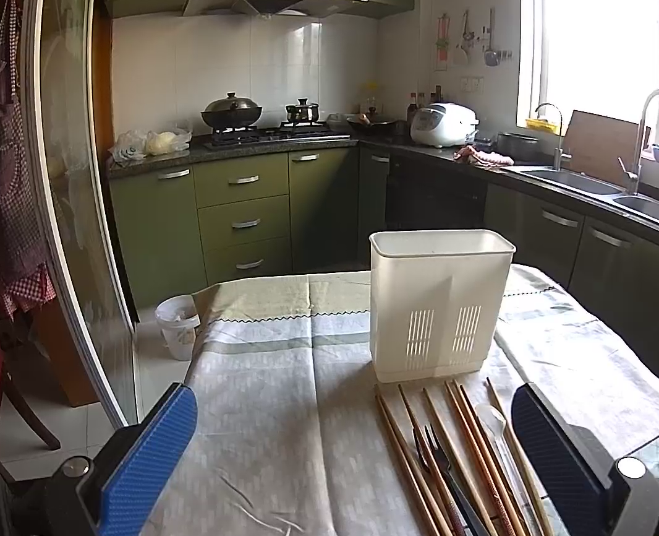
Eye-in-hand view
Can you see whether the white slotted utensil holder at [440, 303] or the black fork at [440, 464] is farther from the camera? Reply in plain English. As for the white slotted utensil holder at [440, 303] and the black fork at [440, 464], the farther away is the white slotted utensil holder.
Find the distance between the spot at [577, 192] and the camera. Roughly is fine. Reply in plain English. In camera coordinates, the spot at [577, 192] has a depth of 38 inches.
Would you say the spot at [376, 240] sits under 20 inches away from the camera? yes
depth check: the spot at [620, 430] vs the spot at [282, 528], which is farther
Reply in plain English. Of the spot at [620, 430] and the spot at [282, 528], the one with the larger depth is the spot at [620, 430].
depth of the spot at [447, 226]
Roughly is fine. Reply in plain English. The distance from the camera to the spot at [447, 226] comes out to 58 inches.
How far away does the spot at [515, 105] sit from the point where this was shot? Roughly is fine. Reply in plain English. From where the picture was taken, the spot at [515, 105] is about 63 inches away.
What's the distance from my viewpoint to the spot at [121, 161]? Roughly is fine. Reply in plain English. The image puts the spot at [121, 161] at a depth of 63 inches.
